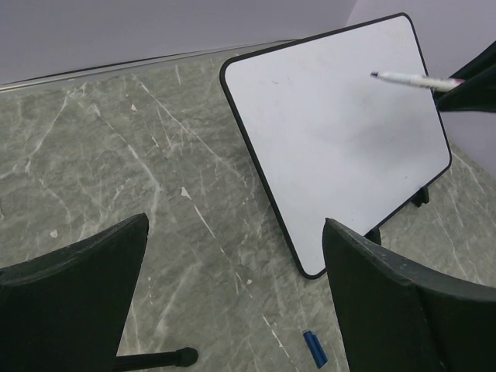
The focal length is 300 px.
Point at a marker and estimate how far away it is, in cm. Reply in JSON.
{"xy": [415, 80], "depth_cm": 25.5}
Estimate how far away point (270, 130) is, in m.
0.377
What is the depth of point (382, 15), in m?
0.755
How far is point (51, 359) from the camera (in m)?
0.080
